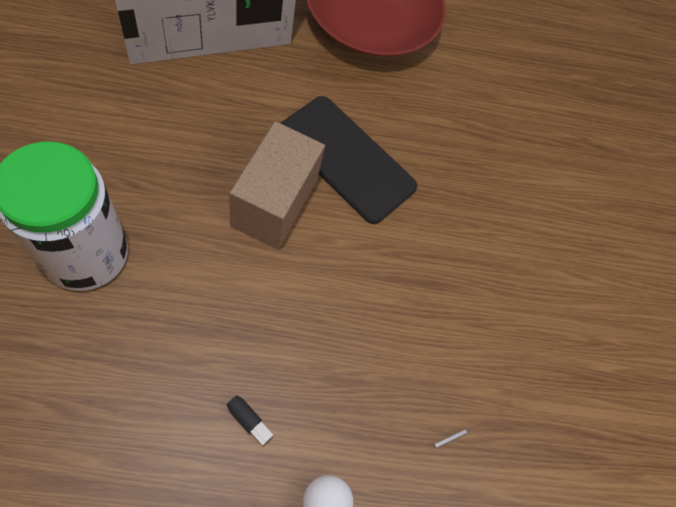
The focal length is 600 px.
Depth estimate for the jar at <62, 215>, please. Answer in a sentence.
The jar at <62, 215> sits 416mm from the camera.
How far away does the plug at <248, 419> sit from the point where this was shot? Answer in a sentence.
By my estimate, the plug at <248, 419> is 493mm from the camera.
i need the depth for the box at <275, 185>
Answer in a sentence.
The distance between the camera and the box at <275, 185> comes out to 524mm.
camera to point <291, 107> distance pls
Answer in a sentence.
Point <291, 107> is at a depth of 641mm.
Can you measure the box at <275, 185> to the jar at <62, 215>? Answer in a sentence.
The 3D distance between the box at <275, 185> and the jar at <62, 215> comes to 178mm.
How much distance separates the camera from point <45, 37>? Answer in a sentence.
Relative to the camera, point <45, 37> sits at a depth of 628mm.
